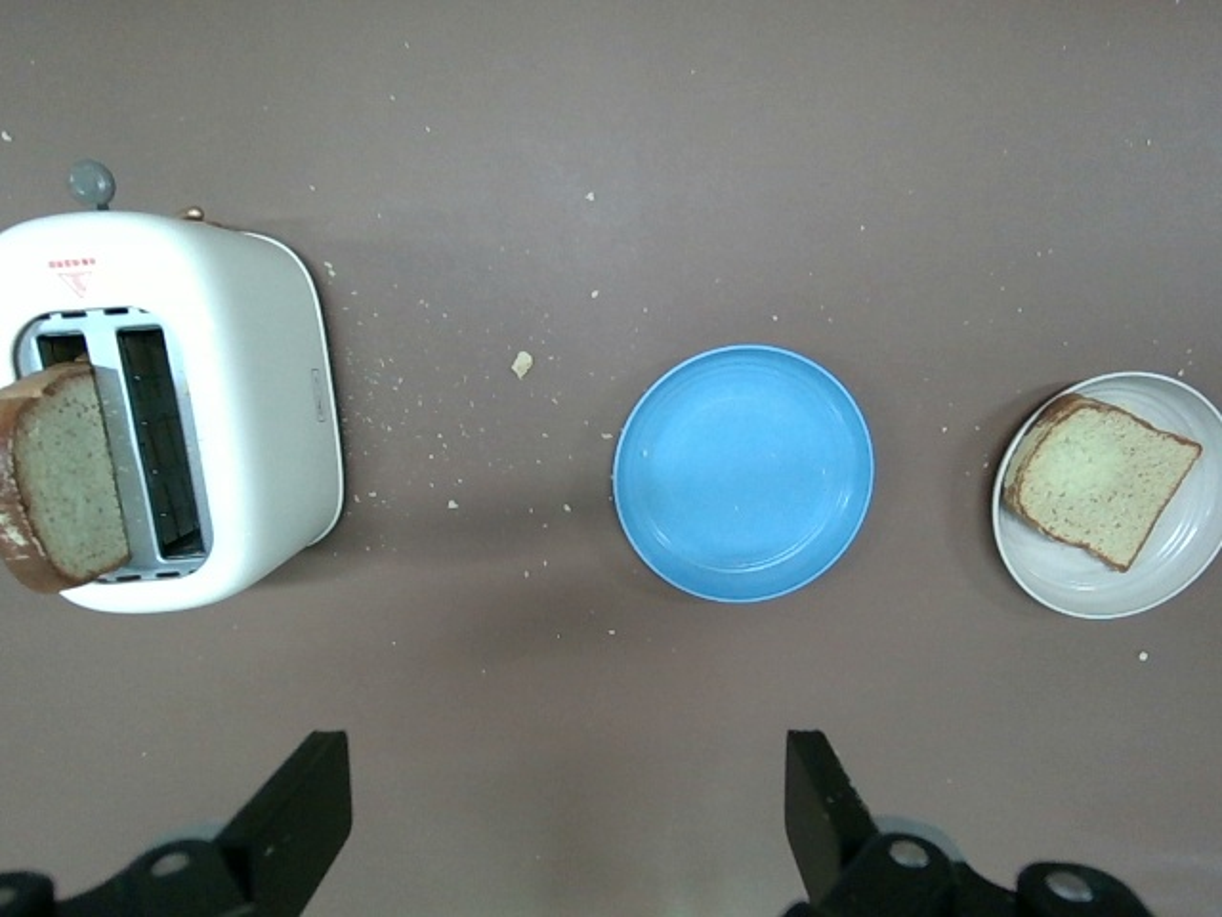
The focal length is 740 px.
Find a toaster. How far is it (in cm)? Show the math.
Position in the image: (193, 316)
Edges: (142, 214), (198, 604)
Apparent size = √((198 - 142)² + (604 - 214)²) = 394 px
Actual size ≈ 21.3 cm
Depth = focal length × actual size / apparent size = 740 × 21.3 / 394 = 40.0 cm
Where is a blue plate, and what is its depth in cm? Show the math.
Position in the image: (745, 457)
Edges: (613, 473), (871, 473)
Apparent size = 871 - 613 = 258 px
Actual size ≈ 19.9 cm
Depth = focal length × actual size / apparent size = 740 × 19.9 / 258 = 57.1 cm
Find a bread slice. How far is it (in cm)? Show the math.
Position in the image: (1093, 476)
Edges: (1063, 541), (1127, 412)
Apparent size = √((1127 - 1063)² + (541 - 412)²) = 144 px
Actual size ≈ 10.7 cm
Depth = focal length × actual size / apparent size = 740 × 10.7 / 144 = 55.0 cm
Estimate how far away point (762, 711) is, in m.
0.623
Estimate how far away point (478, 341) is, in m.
0.558
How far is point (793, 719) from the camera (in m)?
0.625
